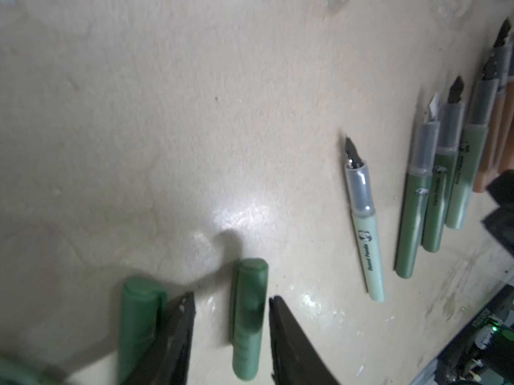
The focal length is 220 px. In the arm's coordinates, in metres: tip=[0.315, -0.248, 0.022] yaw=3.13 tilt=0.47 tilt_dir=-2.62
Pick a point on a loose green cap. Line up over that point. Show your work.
Loose green cap: pixel (248, 320)
Spot straight below the gripper: (220, 295)
Offset right in the picture ~ 0.007 m
Offset up in the picture ~ -0.005 m
Picture right, in the arm's axes = (cos(yaw), sin(yaw)) = (cos(3.13), sin(3.13)) = (-1.000, 0.012)
Picture up, in the arm's axes = (-sin(yaw), cos(yaw)) = (-0.012, -1.000)
Move = offset right * picture right + offset up * picture up = 0.007 * (-1.000, 0.012) + (-0.005) * (-0.012, -1.000) = (-0.007, 0.005) m
New position = tip + move = (0.315, -0.248) + (-0.007, 0.005) = (0.308, -0.243) m
Distance to move = sqrt((-0.007)**2 + 0.005**2) = 0.009 m
Lined up already (within 0.02 m)? 0.009 < 0.02, so yes
